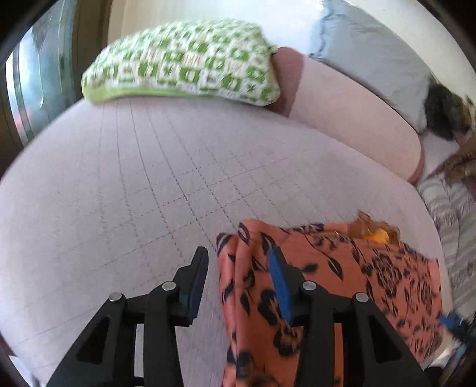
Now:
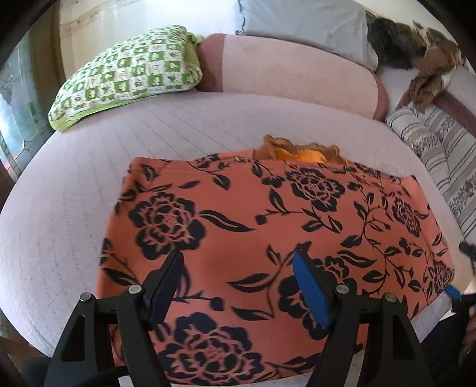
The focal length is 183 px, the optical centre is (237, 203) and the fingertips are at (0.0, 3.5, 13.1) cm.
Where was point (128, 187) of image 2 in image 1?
[247, 263]
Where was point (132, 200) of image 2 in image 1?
[255, 285]
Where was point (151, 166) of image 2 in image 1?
[271, 237]
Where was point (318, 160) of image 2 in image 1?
[384, 240]
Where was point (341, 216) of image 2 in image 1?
[398, 302]
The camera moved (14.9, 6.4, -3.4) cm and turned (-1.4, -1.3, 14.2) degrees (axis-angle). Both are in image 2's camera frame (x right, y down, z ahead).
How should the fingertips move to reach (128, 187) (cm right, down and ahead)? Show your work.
Same point in image 1: (247, 263)
Lens distortion: too large to triangulate
Depth by eye ≈ 18.2 cm
Right of the camera ≈ -12.4 cm
Down from the camera ≈ -1.8 cm
From the fingertips = (right, down, depth) - fingertips = (-12.4, -1.8, 18.2) - (0.0, 3.5, 13.1) = (-12.4, -5.3, 5.1) cm
Between the fingers? no
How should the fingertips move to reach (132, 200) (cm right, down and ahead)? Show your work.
Same point in image 1: (255, 285)
Lens distortion: too large to triangulate
Depth by eye ≈ 17.4 cm
Right of the camera ≈ -11.3 cm
Down from the camera ≈ -0.3 cm
From the fingertips = (right, down, depth) - fingertips = (-11.3, -0.3, 17.4) - (0.0, 3.5, 13.1) = (-11.3, -3.8, 4.3) cm
Between the fingers? no
